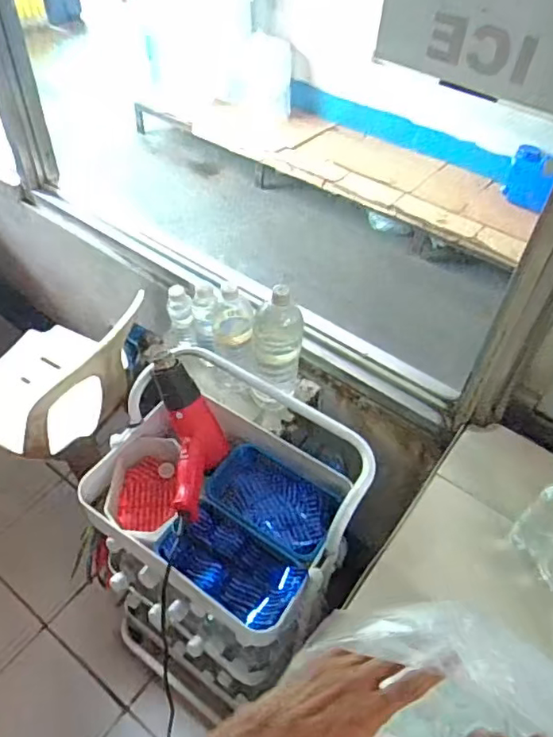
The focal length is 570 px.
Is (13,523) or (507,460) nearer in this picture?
(507,460)

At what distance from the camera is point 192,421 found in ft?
3.231

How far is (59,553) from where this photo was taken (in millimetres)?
1655

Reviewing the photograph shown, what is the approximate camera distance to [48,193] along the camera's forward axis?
60.06 inches

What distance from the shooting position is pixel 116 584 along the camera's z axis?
1.105 metres

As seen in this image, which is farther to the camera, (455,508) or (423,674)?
(455,508)

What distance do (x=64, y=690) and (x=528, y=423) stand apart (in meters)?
1.227

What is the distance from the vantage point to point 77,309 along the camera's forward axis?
1698 mm

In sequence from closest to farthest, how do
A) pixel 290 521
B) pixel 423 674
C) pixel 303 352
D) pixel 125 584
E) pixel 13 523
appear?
1. pixel 423 674
2. pixel 290 521
3. pixel 125 584
4. pixel 303 352
5. pixel 13 523

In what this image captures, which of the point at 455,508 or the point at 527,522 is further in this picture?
the point at 455,508

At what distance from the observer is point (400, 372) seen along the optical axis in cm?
113.3

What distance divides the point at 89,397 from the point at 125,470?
64.4 centimetres

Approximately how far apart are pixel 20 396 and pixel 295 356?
842 mm

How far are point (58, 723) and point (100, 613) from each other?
0.244 metres

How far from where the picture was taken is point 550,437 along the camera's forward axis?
98.9 cm

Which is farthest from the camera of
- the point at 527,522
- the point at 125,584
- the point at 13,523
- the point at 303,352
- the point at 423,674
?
the point at 13,523

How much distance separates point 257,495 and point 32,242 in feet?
3.658

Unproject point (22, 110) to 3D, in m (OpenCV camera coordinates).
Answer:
(-0.633, -0.643, 1.399)

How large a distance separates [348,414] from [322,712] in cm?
73.9

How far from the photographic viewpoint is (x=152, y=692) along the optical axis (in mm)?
1364

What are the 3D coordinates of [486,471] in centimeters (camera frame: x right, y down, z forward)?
(34.0, 16.6, 92.0)

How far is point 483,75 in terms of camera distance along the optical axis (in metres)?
0.697

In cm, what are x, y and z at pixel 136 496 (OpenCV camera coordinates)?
(-24.9, 22.8, 101.4)
